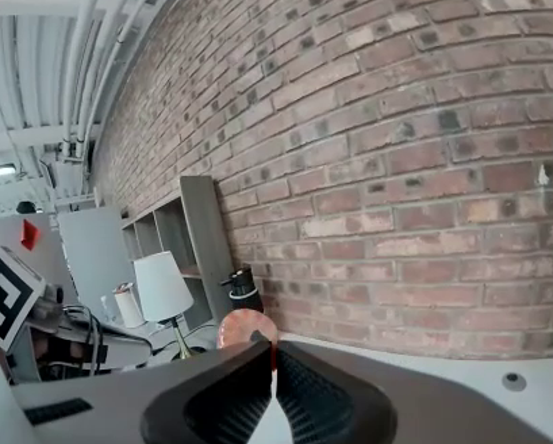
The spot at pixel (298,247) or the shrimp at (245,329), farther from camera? The spot at pixel (298,247) is the farther one.
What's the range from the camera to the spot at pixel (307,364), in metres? Somewhere near 0.073 metres.
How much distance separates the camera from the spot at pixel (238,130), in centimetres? The depth is 61.6 centimetres.
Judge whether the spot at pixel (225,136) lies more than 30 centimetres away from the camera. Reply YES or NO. YES.
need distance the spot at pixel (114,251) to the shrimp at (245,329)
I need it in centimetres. roughly 171.8 centimetres
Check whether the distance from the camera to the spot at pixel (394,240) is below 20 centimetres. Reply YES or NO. NO.
